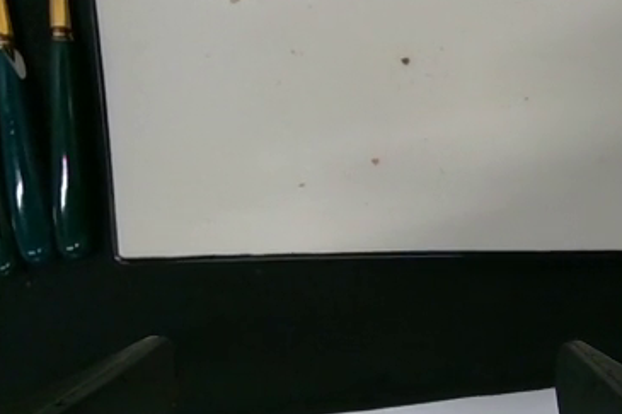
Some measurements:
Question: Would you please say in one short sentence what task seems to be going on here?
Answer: The exact task isn't clear, but an open gripper seems to be positioned over some objects, perhaps to pick one up.

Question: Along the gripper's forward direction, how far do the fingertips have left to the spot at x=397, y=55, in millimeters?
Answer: 131 millimetres

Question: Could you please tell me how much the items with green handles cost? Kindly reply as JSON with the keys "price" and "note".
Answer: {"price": null, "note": "The price can't be determined from the photo."}

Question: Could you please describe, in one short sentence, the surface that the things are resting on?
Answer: They appear to be resting on a plain black or very dark surface.

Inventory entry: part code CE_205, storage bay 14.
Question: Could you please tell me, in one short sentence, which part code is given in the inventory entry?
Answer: The part code in the inventory entry is CE_205.

